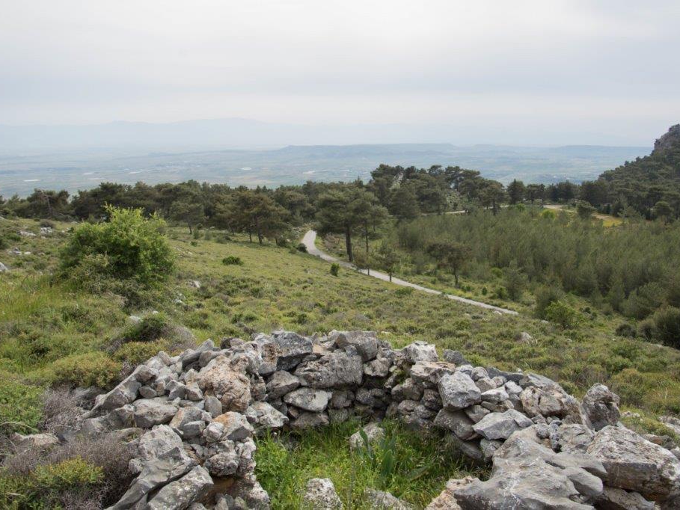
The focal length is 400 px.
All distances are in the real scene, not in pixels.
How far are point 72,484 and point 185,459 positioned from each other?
1.19m

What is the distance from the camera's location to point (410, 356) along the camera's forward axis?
822 centimetres

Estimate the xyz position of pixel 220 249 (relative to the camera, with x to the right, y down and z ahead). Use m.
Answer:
(-12.58, -0.58, 42.43)

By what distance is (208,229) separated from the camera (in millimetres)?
64545

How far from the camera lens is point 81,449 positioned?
4.88 metres

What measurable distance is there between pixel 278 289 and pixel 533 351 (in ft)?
46.3

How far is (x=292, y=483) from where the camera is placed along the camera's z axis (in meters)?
5.79

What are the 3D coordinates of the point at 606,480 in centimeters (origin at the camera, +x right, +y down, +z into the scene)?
(336, 285, 509)

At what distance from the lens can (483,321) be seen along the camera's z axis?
2341 centimetres

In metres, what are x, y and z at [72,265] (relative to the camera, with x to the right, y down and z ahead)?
(-9.09, 0.37, 13.73)

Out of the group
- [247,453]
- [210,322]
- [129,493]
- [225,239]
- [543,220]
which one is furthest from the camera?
[543,220]

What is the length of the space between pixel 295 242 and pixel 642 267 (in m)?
44.7

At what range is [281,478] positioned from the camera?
588 centimetres

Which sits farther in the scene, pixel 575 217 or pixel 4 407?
pixel 575 217

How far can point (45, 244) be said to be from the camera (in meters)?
24.8

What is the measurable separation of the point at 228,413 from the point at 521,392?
5.07m

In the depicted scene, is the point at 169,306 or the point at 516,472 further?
the point at 169,306

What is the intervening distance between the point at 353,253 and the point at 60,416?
53.1 m

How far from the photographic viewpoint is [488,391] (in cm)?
695

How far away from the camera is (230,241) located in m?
53.3

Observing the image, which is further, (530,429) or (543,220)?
(543,220)

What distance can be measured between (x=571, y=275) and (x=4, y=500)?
5494 centimetres

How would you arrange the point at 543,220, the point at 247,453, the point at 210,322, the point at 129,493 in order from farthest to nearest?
the point at 543,220
the point at 210,322
the point at 247,453
the point at 129,493
